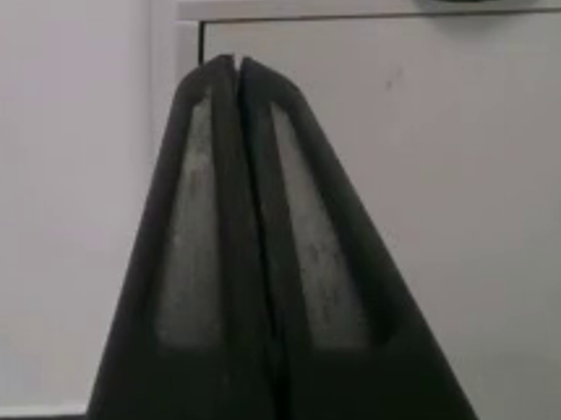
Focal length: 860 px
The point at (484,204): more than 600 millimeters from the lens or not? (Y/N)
N

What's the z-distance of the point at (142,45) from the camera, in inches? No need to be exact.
21 inches

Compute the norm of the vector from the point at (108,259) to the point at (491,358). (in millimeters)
327 millimeters

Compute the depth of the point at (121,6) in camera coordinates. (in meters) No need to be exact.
0.52 meters

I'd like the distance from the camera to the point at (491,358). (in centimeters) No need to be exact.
44 centimeters

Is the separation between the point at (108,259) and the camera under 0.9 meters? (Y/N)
Y

